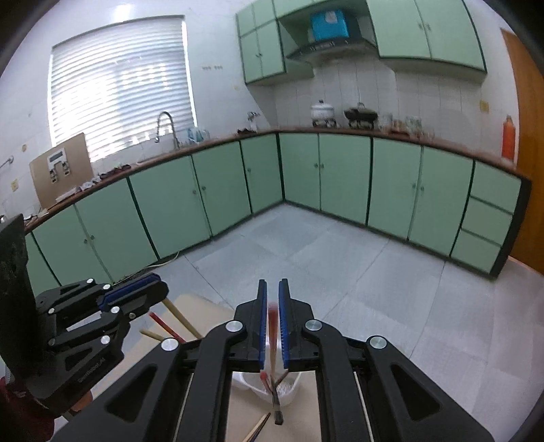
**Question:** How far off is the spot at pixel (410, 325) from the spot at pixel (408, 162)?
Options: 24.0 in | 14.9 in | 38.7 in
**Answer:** 38.7 in

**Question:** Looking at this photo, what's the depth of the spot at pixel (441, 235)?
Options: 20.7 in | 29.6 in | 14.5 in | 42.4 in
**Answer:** 42.4 in

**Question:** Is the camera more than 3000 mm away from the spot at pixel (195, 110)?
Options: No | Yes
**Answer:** No

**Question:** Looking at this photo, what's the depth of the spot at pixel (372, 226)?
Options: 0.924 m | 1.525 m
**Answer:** 1.525 m

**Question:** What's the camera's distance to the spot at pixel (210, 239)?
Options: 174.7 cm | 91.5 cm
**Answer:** 174.7 cm

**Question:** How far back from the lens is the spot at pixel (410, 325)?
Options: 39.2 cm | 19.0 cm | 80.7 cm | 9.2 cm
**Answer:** 80.7 cm

